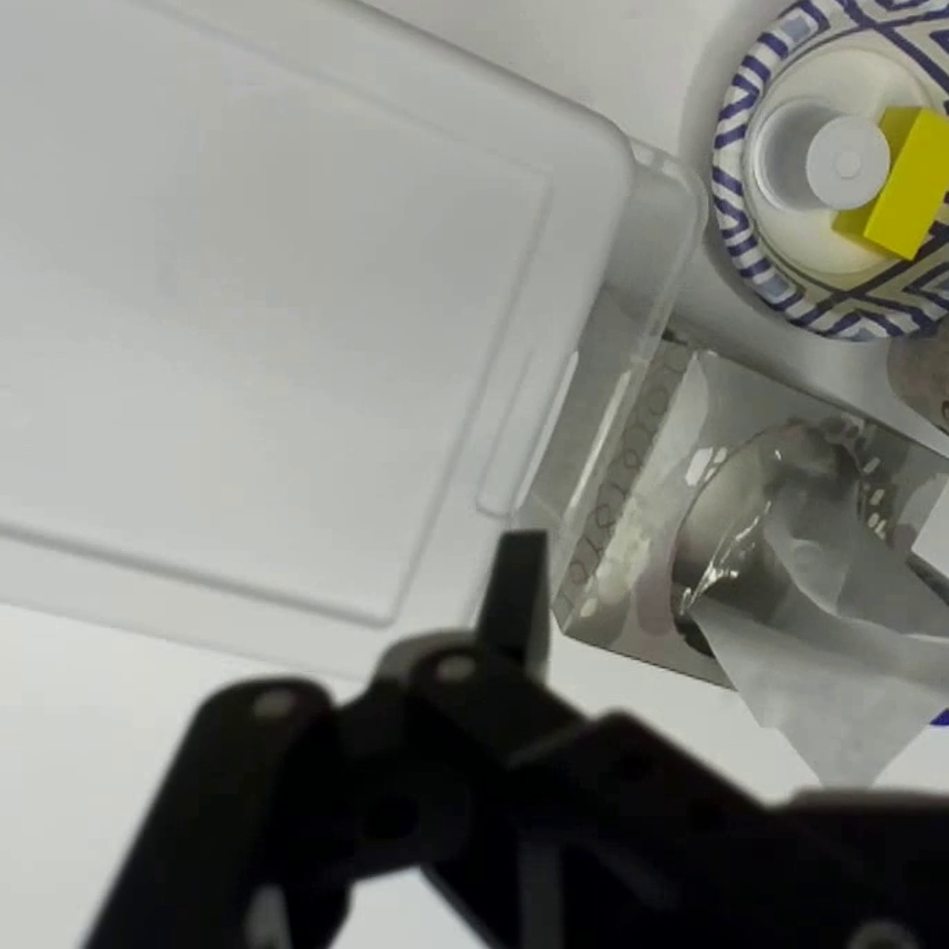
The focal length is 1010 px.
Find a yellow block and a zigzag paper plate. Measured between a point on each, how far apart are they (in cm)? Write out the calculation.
Yellow block: at (887, 224), depth ≈ 44.8 cm
Zigzag paper plate: at (899, 13), depth ≈ 42.9 cm
Offset in the image plane ≈ 8.5 cm
Depth offset = 44.8 - 42.9 = 1.9 cm
Straight-line distance = sqrt(offset in the image plane^2 + depth offset^2) = sqrt(8.5^2 + 1.9^2) = 8.7 cm
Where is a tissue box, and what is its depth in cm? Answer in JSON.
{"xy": [708, 404], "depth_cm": 34.1}
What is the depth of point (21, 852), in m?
0.467
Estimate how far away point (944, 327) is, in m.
0.460
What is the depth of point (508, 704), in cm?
10.9
